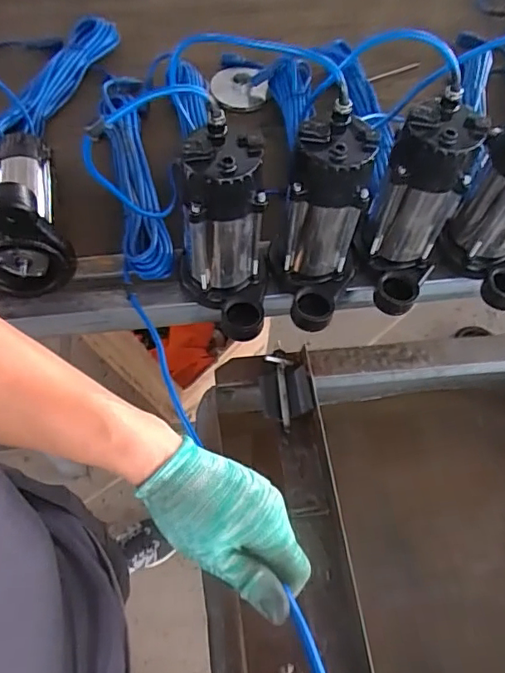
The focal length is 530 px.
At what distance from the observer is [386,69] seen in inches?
40.32

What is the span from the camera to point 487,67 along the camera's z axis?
94.3cm

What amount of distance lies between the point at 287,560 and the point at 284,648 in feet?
1.125

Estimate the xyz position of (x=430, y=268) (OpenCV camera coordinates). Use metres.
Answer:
(0.251, -0.095, 0.762)

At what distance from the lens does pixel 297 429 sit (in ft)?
2.228

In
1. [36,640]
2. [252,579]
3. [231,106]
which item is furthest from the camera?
[231,106]

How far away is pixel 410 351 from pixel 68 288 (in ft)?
1.649

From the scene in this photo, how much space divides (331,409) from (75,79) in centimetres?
77.0

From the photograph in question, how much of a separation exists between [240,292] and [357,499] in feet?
1.171

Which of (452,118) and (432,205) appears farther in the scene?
(432,205)

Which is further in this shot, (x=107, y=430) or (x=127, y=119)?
(x=127, y=119)

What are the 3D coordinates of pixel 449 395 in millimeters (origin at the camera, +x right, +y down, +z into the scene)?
(325, 100, 890)

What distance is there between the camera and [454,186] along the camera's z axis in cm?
63.1

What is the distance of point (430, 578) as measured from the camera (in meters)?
0.724

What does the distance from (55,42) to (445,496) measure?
41.53 inches

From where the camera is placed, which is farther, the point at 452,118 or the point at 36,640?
the point at 452,118

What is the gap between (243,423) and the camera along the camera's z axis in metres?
0.783

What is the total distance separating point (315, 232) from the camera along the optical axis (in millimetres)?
727

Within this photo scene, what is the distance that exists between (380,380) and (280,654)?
0.369 meters

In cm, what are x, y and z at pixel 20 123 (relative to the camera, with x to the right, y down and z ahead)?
(-38.1, -34.8, 85.7)

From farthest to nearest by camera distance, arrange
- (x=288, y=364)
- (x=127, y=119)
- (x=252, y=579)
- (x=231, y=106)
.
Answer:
(x=231, y=106)
(x=127, y=119)
(x=288, y=364)
(x=252, y=579)

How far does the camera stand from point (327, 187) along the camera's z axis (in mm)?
593

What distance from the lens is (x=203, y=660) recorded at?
121.5 cm
